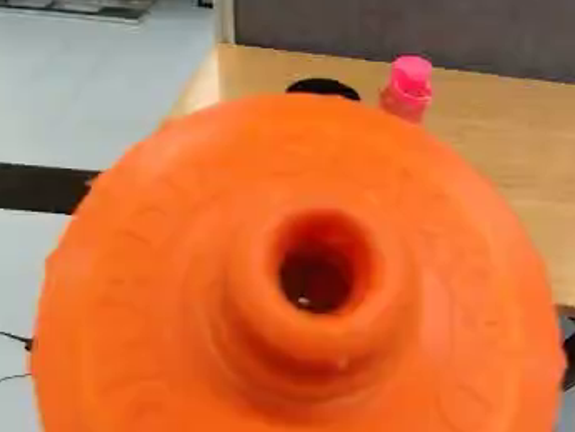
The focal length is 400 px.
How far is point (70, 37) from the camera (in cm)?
256.8
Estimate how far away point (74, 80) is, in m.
2.228
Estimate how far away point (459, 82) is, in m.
0.843
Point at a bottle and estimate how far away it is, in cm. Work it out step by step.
Pixel: (409, 90)
Endpoints: (388, 78), (430, 95)
Size in pixels = √((430 − 388)² + (95 − 78)²) = 45 px
Real size ≈ 5.9 cm
Depth = focal length × real size ÷ size in pixels = 400 × 5.9 ÷ 45 = 52.4 cm
